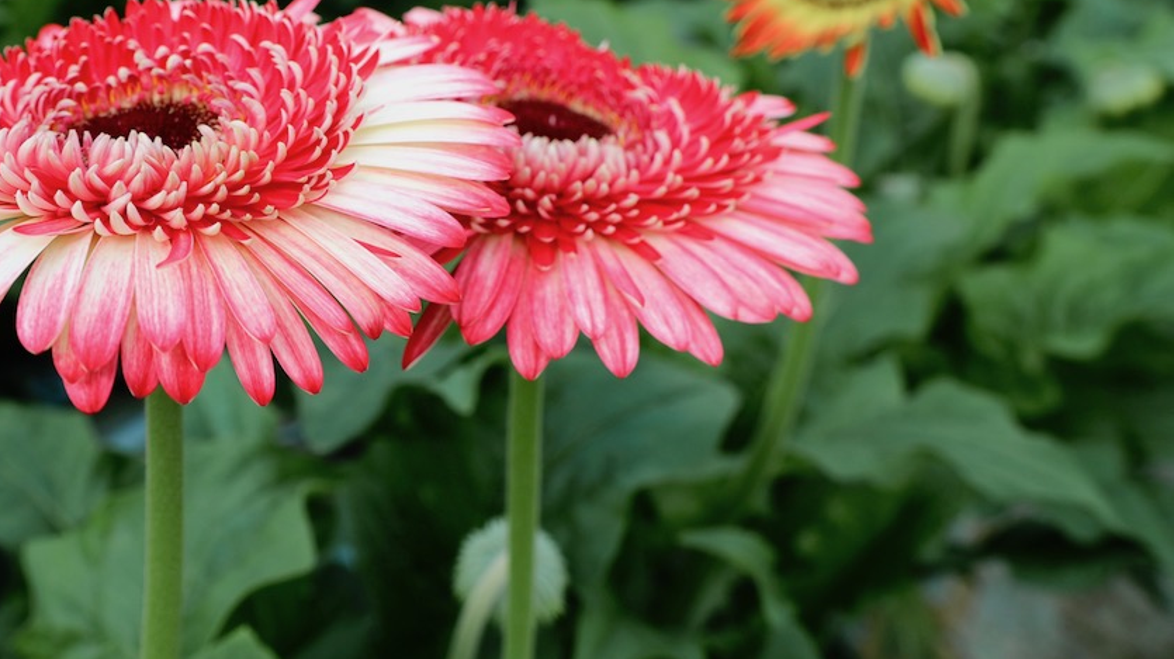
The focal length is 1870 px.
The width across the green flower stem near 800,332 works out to 0.7 cm.
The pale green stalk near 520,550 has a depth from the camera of 37.2 cm.
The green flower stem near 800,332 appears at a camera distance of 49.3 cm.
